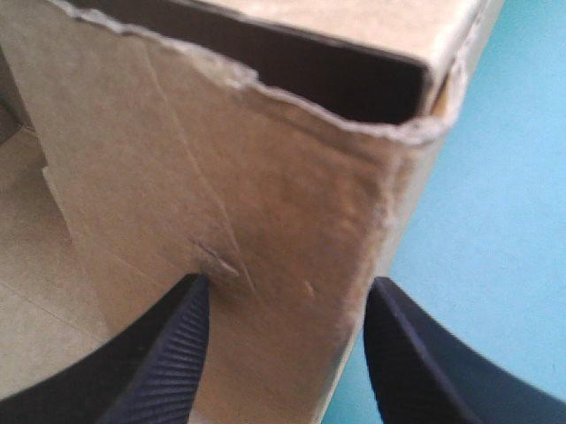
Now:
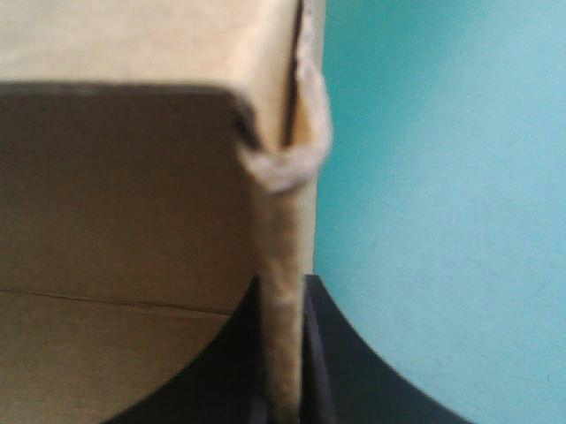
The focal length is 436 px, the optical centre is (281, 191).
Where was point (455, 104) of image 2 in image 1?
[515, 107]
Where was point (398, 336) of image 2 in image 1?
[426, 303]
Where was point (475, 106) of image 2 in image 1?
[534, 112]
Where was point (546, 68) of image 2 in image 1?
out of view
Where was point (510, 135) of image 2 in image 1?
[563, 144]
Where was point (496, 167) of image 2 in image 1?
[544, 171]
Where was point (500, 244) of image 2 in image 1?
[535, 240]
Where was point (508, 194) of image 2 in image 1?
[551, 198]
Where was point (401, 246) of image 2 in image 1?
[442, 227]
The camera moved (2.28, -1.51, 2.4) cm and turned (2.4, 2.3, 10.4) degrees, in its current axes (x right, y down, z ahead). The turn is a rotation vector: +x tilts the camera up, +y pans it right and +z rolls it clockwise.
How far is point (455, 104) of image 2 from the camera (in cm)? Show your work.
Match in image 1: (515, 107)
Lens distortion: small
Corrected for the turn = (515, 107) rotated by (-2.4, -2.3, -10.4) degrees = (474, 89)
Parallax in x = 474 - 455 = 19 px
Pixels from centre = 474 - 281 = 193 px
Depth = (focal length · move right - pixels from centre · move ahead) / parallax = (436 · 2.28 - 193 · 2.4) / 19 = (994.08 - 463.2) / 19 = 530.88 / 19 = 27.9 cm
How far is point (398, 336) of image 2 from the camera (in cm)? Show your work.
Match in image 1: (426, 303)
Lens distortion: small
Corrected for the turn = (426, 303) rotated by (-2.4, -2.3, -10.4) degrees = (428, 294)
Parallax in y = 294 - 336 = -42 px
Pixels from centre = 294 - 191 = 103 px
Depth = (focal length · move down - pixels from centre · move ahead) / parallax = (436 · (-1.51) - 103 · 2.4) / (-42) = (-658.36 - 247.2) / (-42) = -905.56 / (-42) = 21.6 cm
